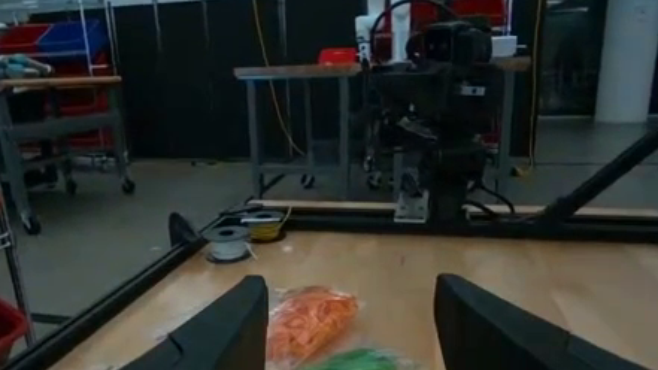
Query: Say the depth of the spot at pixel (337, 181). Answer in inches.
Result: approximately 151.8 in
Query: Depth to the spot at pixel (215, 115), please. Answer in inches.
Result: approximately 186.4 in
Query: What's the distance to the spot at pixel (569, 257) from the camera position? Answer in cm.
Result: approximately 65.2 cm
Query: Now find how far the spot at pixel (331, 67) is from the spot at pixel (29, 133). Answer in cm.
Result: approximately 205.2 cm
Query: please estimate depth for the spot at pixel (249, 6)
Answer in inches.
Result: approximately 177.3 in
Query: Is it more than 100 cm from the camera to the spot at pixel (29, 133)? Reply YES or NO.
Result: YES
